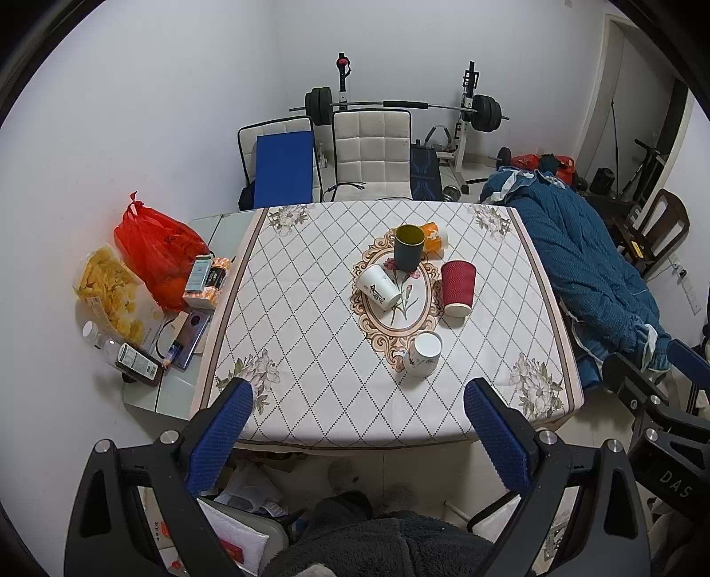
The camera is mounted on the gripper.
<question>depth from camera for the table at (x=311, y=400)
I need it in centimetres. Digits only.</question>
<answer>50.7</answer>
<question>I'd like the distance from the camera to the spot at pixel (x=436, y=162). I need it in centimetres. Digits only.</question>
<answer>193.7</answer>
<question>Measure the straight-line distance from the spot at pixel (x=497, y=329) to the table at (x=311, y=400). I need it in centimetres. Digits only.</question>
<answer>43.7</answer>
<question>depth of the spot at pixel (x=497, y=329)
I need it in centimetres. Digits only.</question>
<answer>56.8</answer>
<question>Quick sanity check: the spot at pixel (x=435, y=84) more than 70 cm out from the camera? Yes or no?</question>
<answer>Yes.</answer>
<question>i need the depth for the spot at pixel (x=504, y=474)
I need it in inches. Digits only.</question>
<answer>2.8</answer>
